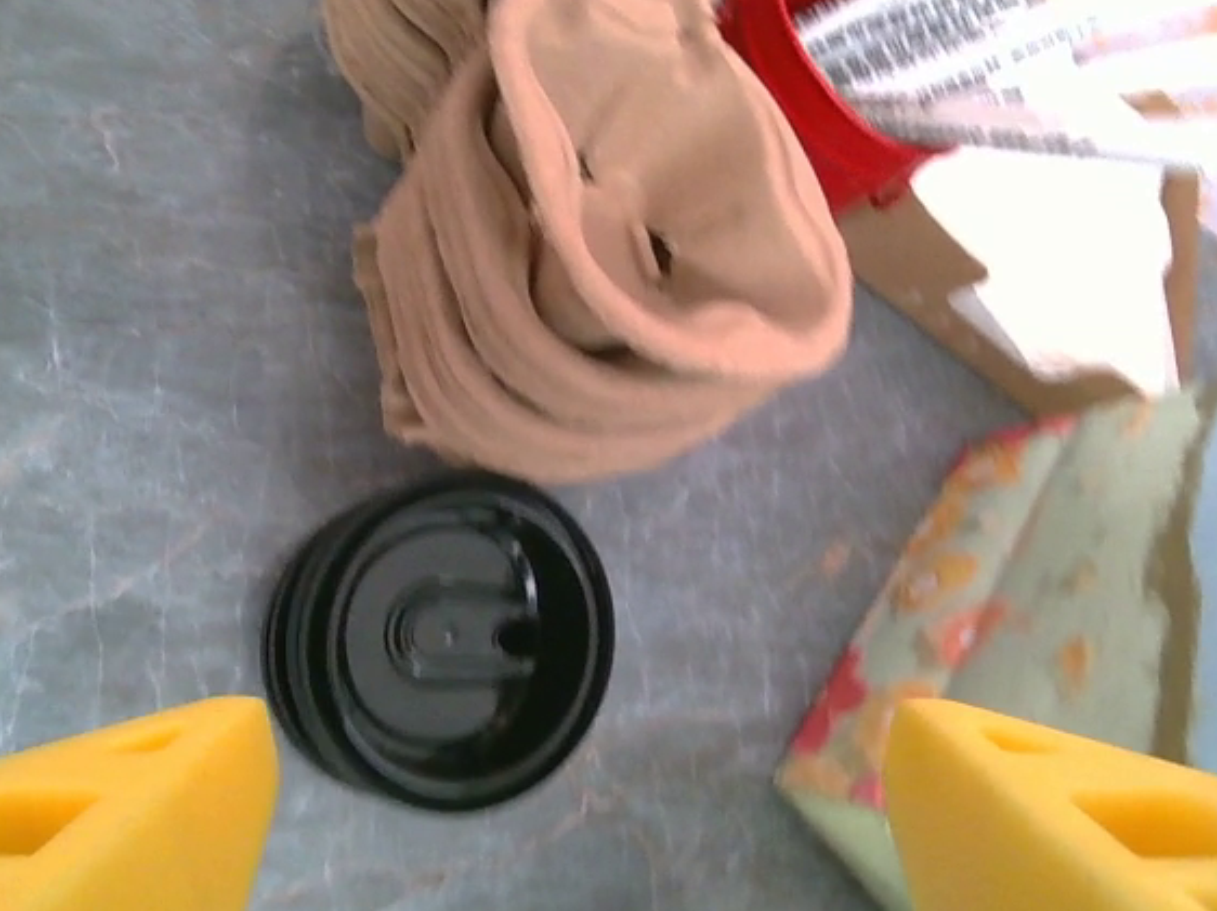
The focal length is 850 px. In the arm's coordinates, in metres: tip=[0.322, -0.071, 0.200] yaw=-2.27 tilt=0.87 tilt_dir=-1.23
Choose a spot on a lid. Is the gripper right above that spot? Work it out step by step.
Lid: pixel (436, 643)
Spot straight below the gripper: (298, 694)
Error right in the image ≈ 0.038 m
Error up in the image ≈ 0.012 m
Image right, in the arm's axes = (cos(yaw), sin(yaw)) = (cos(-2.27), sin(-2.27)) = (-0.644, -0.765)
Image up, in the arm's axes = (-sin(yaw), cos(yaw)) = (0.765, -0.644)
Move = error right × image right + error up × image up = 0.038 × (-0.644, -0.765) + 0.012 × (0.765, -0.644) = (-0.015, -0.037) m
Goal = tip + move = (0.322, -0.071) + (-0.015, -0.037) = (0.307, -0.108) m
Distance to move = √((-0.015)² + (-0.037)²) = 0.040 m
Lined up (within 0.02 m)? 0.040 ≥ 0.02, so no
